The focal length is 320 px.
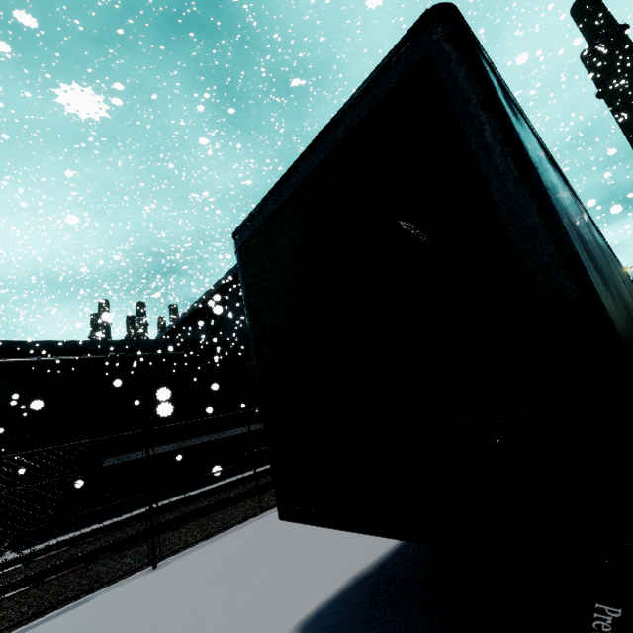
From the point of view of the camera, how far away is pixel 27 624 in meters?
4.12

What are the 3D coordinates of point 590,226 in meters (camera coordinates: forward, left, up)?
(3.92, -3.40, 1.12)

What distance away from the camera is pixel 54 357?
22609 mm

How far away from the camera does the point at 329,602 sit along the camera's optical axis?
9.48 feet

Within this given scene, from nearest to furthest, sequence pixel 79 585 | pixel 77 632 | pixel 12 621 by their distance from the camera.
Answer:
pixel 77 632, pixel 12 621, pixel 79 585

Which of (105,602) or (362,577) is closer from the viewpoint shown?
(362,577)

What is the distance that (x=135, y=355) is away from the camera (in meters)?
26.1

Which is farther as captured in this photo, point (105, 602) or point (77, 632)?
point (105, 602)

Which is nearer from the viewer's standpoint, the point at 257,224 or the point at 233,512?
the point at 257,224

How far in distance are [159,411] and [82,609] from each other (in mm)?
3968

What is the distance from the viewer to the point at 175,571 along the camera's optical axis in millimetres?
5035

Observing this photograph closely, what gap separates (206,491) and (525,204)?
1030 centimetres

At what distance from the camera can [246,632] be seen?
354 centimetres

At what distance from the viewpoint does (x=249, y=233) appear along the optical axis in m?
3.24

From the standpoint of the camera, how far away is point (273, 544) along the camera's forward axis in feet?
18.7

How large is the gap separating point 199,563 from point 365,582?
3.54 meters

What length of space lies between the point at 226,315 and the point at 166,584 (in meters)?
28.5

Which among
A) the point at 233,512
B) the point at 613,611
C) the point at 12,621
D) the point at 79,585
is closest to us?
the point at 613,611

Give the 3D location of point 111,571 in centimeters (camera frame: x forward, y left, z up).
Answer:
(516, 334, -415)

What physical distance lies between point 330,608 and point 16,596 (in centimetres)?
535

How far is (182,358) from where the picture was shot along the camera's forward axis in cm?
2858

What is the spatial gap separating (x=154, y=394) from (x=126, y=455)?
2.02m

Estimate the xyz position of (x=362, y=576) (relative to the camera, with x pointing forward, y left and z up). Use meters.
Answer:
(3.21, -0.47, -2.63)
